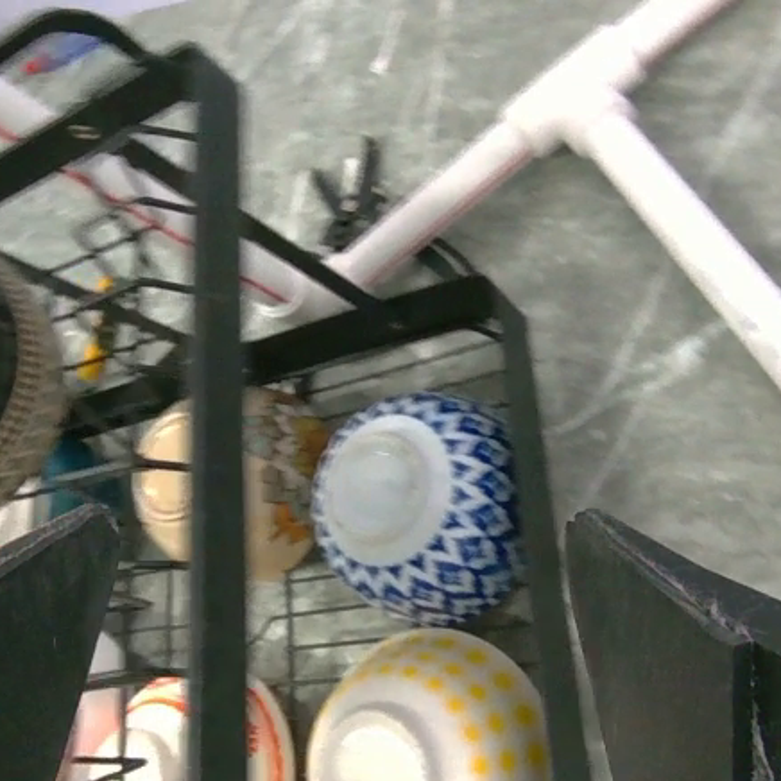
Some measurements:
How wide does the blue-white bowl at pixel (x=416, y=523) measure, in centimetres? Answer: around 9.4 centimetres
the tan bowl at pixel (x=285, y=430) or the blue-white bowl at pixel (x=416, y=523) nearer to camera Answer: the blue-white bowl
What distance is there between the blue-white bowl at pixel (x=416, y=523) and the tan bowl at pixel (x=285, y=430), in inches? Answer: around 4.2 inches
